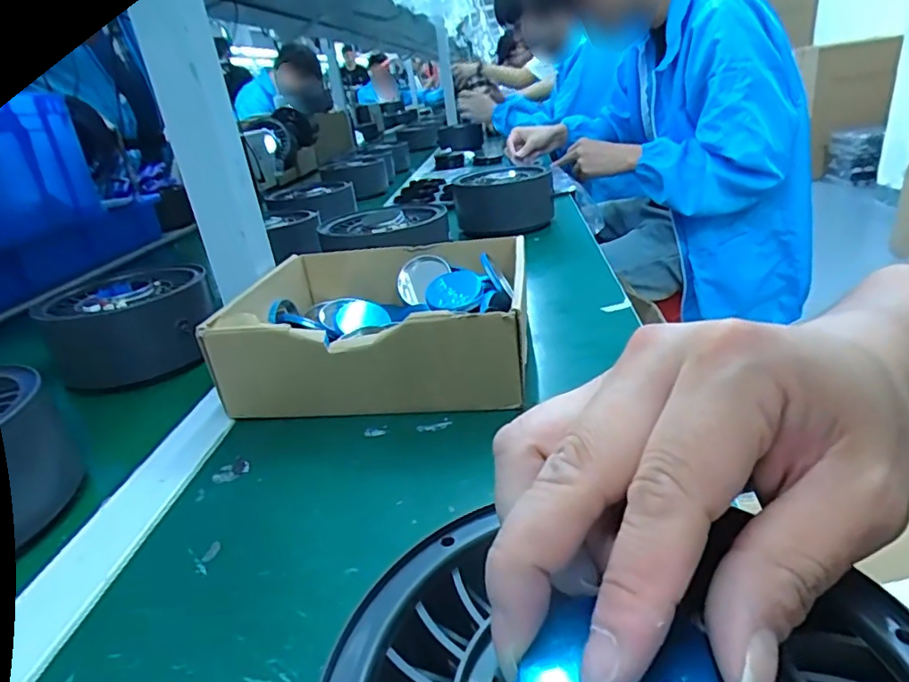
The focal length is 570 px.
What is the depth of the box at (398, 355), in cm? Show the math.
Edges: (196, 334), (527, 322)
Physical size ≈ 25.5 cm
Size in pixels = sqrt((527 - 196)^2 + (334 - 322)^2) = 331 px
Distance = focal length * physical size / size in pixels = 570 * 25.5 / 331 = 43.9 cm
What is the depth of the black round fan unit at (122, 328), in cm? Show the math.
Edges: (49, 351), (213, 297)
Physical size ≈ 15.4 cm
Size in pixels = sqrt((213 - 49)^2 + (351 - 297)^2) = 173 px
Distance = focal length * physical size / size in pixels = 570 * 15.4 / 173 = 50.7 cm
